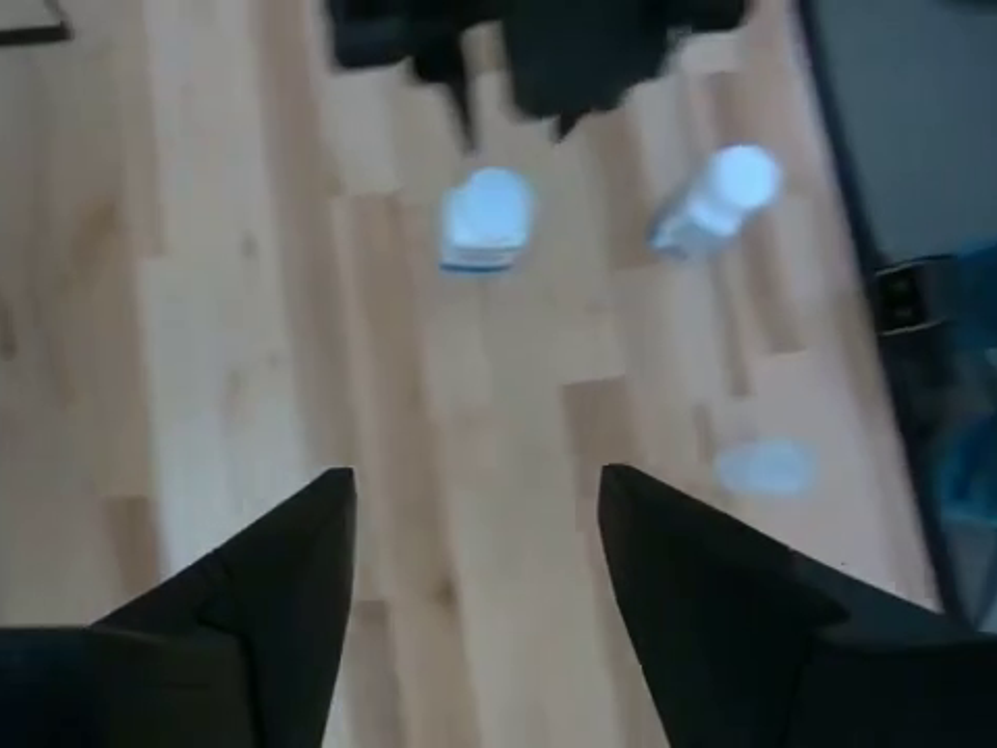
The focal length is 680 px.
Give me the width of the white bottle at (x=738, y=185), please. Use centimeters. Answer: 4.2 cm
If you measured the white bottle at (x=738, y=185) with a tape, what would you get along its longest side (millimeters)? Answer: 86 mm
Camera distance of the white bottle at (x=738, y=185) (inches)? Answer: 15.3 in
